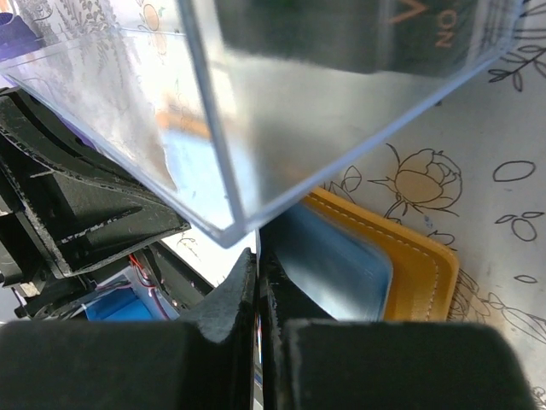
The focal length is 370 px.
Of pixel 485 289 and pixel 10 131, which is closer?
pixel 485 289

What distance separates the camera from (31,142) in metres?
0.176

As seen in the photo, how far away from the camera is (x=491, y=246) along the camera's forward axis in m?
0.089

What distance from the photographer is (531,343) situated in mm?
94

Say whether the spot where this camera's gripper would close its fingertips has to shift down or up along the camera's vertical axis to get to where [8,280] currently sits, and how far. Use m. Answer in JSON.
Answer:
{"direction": "down", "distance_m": 0.020}

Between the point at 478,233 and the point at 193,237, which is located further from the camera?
the point at 193,237

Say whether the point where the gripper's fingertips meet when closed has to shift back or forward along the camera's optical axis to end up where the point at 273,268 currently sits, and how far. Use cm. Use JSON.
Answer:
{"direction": "back", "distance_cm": 3.1}

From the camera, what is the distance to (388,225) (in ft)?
0.365

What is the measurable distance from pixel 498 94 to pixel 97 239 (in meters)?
0.213

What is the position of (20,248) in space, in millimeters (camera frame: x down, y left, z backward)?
(23, 135, -191)

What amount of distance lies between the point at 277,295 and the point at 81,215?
6.28 inches

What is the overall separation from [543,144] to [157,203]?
0.189 meters

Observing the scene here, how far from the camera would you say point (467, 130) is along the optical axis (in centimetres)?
8.0

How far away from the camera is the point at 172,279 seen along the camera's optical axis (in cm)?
41.0

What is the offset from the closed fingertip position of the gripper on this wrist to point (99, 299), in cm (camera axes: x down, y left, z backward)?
(18.8, 37.8, -64.8)

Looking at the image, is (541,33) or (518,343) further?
(518,343)

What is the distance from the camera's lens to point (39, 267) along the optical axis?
0.198m

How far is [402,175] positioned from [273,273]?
4.7cm

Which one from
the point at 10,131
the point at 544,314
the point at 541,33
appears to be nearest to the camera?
the point at 541,33

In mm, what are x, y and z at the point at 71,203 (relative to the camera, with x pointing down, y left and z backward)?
(-1, 114, -203)

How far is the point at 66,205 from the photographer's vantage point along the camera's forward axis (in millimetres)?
203

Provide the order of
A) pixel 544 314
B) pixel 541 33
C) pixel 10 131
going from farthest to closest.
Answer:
pixel 10 131, pixel 544 314, pixel 541 33

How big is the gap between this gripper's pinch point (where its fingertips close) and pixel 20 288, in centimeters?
13.6

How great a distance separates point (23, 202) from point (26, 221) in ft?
0.036

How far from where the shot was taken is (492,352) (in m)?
0.032

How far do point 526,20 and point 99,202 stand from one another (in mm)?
204

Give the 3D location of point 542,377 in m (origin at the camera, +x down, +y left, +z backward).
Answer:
(0.044, -0.070, -0.096)
